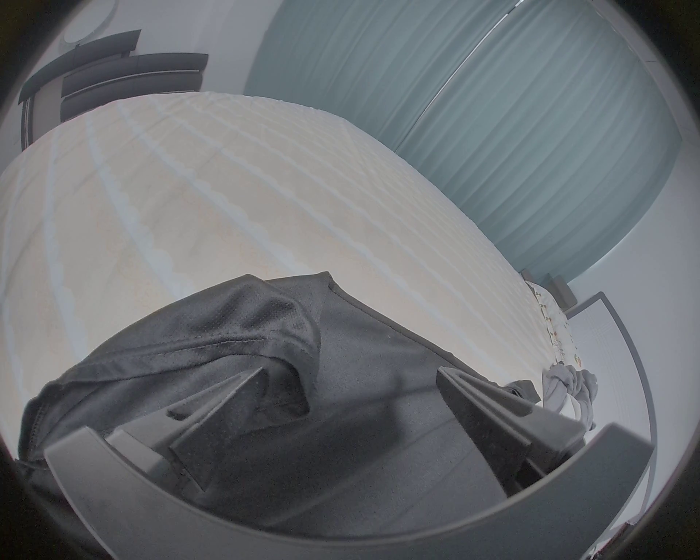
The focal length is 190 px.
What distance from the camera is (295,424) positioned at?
86mm

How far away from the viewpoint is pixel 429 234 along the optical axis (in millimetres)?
360

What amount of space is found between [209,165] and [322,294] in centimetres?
20.4

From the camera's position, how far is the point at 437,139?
0.984 meters

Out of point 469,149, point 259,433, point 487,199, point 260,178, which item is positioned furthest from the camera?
point 487,199

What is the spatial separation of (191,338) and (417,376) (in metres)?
0.165

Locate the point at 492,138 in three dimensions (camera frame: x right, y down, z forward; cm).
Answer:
(89.0, -88.0, 82.0)

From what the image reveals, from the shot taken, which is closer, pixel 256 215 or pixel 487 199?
pixel 256 215

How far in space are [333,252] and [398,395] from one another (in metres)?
0.139

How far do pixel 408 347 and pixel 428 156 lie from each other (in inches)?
53.75

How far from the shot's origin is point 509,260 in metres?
1.180

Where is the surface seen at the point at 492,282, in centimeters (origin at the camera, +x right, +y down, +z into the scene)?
(39.4, 0.8, 44.5)

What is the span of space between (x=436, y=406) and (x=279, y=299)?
0.507 feet

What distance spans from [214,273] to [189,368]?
0.065 m

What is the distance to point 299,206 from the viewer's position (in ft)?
0.662

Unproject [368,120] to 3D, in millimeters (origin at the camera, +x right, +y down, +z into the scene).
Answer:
(135, -1128, 1086)

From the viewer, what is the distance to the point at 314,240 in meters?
0.183

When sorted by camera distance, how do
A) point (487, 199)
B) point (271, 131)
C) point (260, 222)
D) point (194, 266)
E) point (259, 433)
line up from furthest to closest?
1. point (487, 199)
2. point (271, 131)
3. point (260, 222)
4. point (194, 266)
5. point (259, 433)

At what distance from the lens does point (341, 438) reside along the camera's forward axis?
9.2 centimetres

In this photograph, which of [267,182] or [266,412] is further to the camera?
[267,182]

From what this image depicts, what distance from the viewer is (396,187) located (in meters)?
0.445

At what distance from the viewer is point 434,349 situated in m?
0.170

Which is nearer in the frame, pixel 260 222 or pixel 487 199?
pixel 260 222
